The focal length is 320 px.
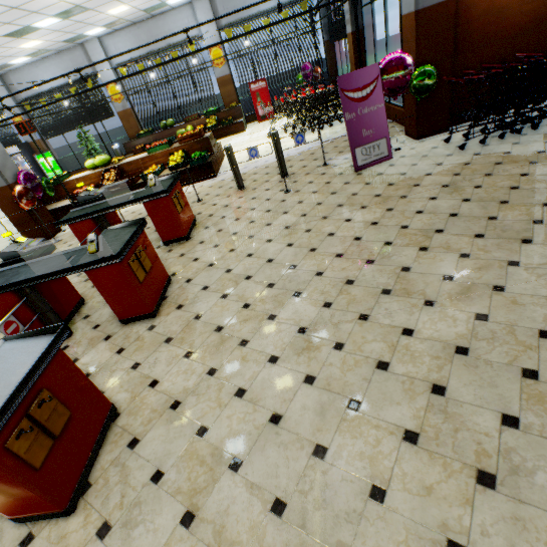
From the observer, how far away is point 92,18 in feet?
38.2

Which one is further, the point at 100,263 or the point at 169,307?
the point at 169,307

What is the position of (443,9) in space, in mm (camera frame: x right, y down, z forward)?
(3033, -4707, 6099)

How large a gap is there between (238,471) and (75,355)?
283cm

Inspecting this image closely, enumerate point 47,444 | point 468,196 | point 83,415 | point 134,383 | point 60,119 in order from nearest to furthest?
1. point 47,444
2. point 83,415
3. point 134,383
4. point 468,196
5. point 60,119

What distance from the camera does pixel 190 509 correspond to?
2.09m

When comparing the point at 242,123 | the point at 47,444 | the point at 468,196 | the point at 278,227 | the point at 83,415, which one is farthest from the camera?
the point at 242,123

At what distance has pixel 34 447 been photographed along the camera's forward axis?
2075mm

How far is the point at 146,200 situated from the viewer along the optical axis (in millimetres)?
5577

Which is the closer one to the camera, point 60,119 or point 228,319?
point 228,319

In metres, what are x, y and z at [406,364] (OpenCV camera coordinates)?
(1.09, 0.75, 2.60)

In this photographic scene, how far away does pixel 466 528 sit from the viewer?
65.3 inches

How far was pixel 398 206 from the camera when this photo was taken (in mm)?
4934

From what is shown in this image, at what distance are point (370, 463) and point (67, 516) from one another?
2.25m

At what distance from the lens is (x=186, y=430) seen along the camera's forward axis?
8.59ft

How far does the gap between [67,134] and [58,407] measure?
4634cm

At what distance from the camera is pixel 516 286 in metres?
3.00

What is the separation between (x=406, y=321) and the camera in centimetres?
299

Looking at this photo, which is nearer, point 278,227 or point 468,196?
point 468,196

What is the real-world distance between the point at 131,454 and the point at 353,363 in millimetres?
2005

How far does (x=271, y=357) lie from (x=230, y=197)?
17.3 ft

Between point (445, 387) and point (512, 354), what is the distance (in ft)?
1.96

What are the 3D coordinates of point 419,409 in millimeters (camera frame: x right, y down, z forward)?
(1041, 983, 2261)
